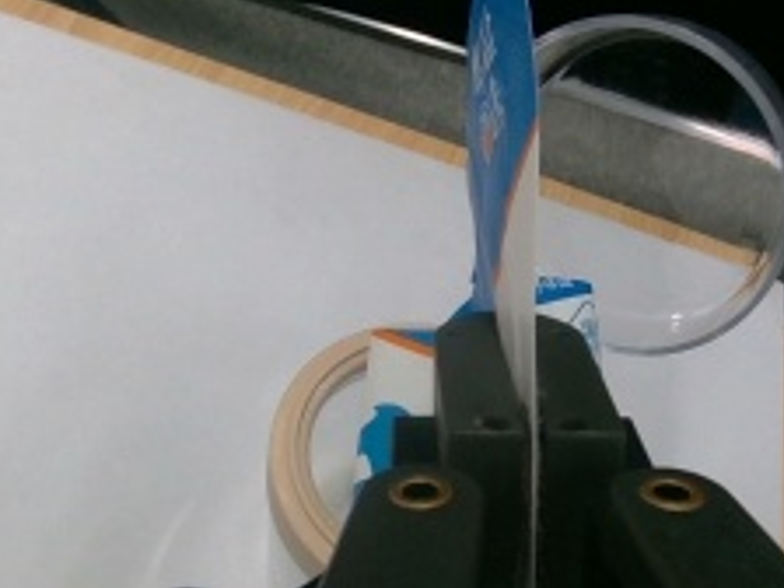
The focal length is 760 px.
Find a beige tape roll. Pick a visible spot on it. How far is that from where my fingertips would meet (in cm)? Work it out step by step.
Where the fingertips would meet: at (485, 363), depth ≈ 10.8 cm
Beige tape roll: at (306, 519), depth ≈ 17.6 cm
Forward = object depth - fingertip depth = 17.6 - 10.8 = 6.8 cm
Right of the fingertips ≈ -3.8 cm
Down from the fingertips ≈ 3.3 cm
Straight-line distance = √(forward² + right² + down²) = √(6.8² + (-3.8)² + 3.3²) = 8.5 cm
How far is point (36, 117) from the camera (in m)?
0.344
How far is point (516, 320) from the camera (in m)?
0.100
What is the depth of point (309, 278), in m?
0.329
